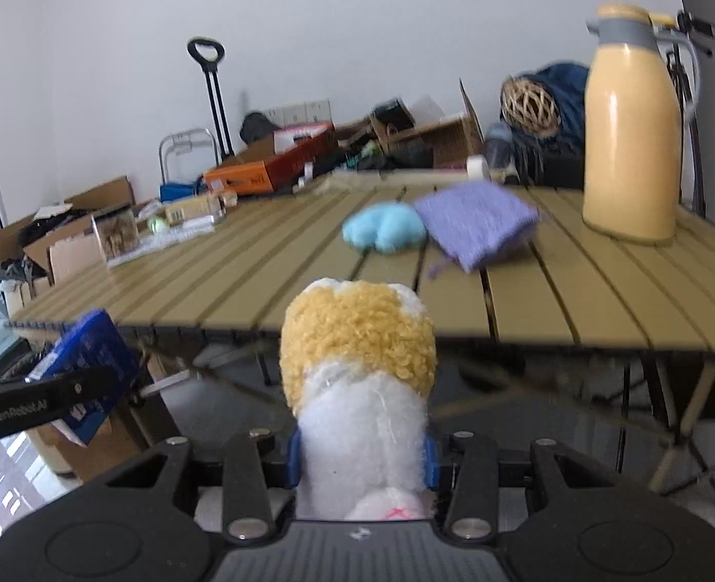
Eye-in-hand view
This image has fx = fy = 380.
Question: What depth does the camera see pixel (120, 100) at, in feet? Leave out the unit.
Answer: 4.4

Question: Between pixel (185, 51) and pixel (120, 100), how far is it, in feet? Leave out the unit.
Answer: 1.4

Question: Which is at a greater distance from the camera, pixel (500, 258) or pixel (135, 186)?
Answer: pixel (135, 186)

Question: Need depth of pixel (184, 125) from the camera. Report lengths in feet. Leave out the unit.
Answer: 4.5

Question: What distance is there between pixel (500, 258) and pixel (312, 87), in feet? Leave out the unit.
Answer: 3.8

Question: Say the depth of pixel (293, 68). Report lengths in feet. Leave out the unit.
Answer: 4.0

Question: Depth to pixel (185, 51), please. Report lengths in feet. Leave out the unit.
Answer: 4.0

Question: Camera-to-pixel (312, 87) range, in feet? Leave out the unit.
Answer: 4.0

